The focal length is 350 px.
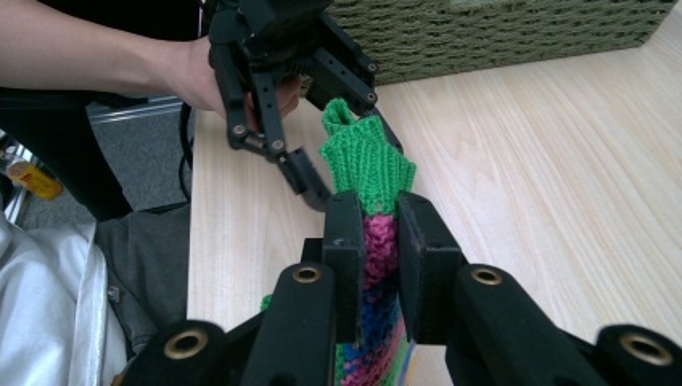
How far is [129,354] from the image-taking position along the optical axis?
1.060 feet

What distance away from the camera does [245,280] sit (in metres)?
0.26

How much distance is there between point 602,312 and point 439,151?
168mm

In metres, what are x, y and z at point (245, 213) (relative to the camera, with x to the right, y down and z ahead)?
(-0.080, 0.017, 0.293)

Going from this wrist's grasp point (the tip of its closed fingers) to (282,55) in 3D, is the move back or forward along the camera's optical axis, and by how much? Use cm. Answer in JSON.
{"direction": "forward", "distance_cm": 9.6}

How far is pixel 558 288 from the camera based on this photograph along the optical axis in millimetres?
247

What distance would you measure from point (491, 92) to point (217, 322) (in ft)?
1.06

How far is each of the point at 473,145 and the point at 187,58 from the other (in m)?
0.25

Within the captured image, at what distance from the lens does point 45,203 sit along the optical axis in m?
1.02

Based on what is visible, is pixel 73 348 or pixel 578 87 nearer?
pixel 73 348

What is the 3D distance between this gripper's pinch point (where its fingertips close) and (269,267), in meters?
0.17

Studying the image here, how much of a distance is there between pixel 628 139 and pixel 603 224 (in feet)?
0.33

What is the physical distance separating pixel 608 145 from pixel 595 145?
0.01 metres

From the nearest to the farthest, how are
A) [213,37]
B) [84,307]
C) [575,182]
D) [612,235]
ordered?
[213,37] < [612,235] < [575,182] < [84,307]

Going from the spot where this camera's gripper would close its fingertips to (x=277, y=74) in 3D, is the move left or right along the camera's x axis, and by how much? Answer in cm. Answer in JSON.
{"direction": "left", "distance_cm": 4.7}

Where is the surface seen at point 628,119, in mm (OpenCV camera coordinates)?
(268, -68, 323)

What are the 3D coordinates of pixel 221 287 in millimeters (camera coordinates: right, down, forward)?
(-89, 71, 261)

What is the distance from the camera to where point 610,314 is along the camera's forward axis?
237 millimetres

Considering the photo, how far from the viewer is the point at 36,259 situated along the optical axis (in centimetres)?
31.4

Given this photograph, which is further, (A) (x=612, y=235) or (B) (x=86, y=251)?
(B) (x=86, y=251)

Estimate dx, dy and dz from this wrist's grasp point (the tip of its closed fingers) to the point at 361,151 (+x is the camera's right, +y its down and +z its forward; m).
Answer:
(-0.003, -0.018, -0.014)

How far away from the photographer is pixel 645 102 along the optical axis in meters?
0.33

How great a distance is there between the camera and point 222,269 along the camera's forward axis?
0.880ft

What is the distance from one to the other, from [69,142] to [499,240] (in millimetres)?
478

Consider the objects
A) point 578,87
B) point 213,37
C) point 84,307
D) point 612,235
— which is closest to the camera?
point 213,37

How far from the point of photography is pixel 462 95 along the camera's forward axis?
350mm
